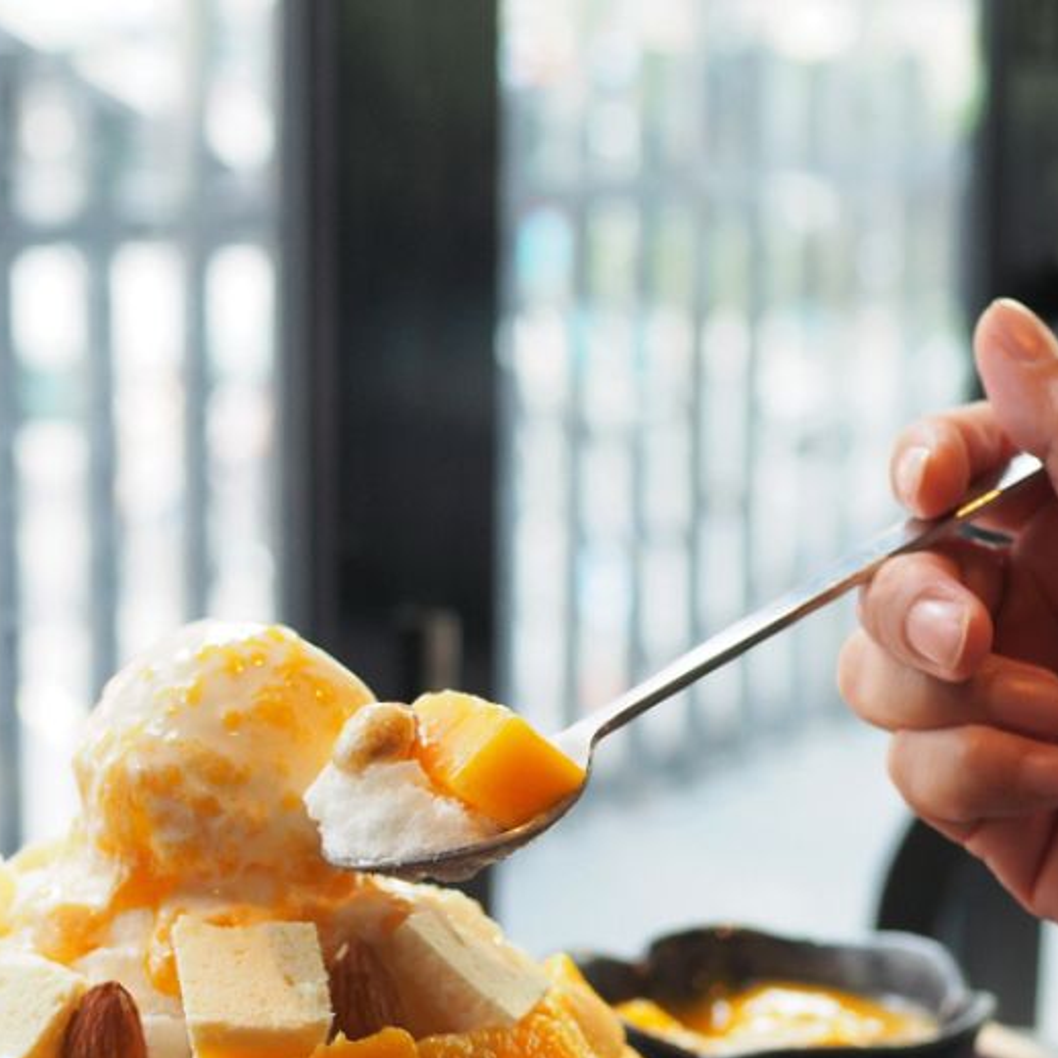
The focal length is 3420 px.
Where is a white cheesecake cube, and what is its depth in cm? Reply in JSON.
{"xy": [5, 1014], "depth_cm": 63.6}
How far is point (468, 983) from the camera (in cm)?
66.0
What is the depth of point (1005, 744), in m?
0.811
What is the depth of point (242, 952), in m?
0.634
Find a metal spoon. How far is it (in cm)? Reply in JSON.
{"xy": [681, 679], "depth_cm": 73.6}
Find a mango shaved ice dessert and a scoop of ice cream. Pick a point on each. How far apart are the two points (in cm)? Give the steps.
Mango shaved ice dessert: at (215, 1034), depth ≈ 61.6 cm
Scoop of ice cream: at (213, 756), depth ≈ 65.7 cm
Offset across the image ≈ 5.0 cm
Depth offset = 65.7 − 61.6 = 4.1 cm
Total distance = √(offset across the image² + depth offset²) = √(5.0² + 4.1²) = 6.5 cm
